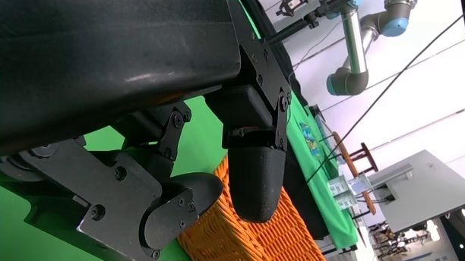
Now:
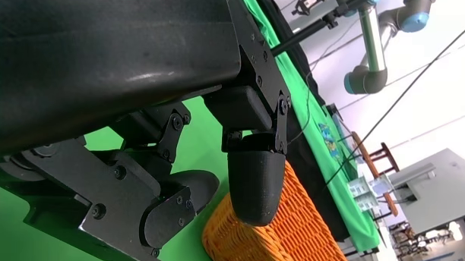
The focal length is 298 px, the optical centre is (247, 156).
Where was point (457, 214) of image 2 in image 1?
[433, 213]
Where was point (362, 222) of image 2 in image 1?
[340, 220]
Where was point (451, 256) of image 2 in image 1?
[429, 256]
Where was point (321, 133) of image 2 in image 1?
[302, 132]
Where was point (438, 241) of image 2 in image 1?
[416, 241]
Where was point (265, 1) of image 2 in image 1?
[248, 0]
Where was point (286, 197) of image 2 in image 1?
hidden
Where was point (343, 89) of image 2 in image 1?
[325, 90]
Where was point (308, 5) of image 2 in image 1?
[292, 6]
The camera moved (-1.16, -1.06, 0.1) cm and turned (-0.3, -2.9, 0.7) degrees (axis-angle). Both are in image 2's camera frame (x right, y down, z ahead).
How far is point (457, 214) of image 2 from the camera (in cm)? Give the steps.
Match in image 1: (433, 213)
Lens distortion: small
Corrected for the turn = (433, 213) rotated by (0.3, 2.9, -0.7) degrees = (455, 211)
Disparity in y = 211 - 214 = -3 px, too small to triangulate
Estimated depth ≈ 107.7 cm
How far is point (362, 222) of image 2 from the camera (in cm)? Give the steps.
Match in image 1: (340, 220)
Lens distortion: small
Corrected for the turn = (340, 220) rotated by (0.3, 2.9, -0.7) degrees = (358, 218)
Disparity in x = 358 - 362 = -4 px, too small to triangulate
Estimated depth ≈ 88.4 cm
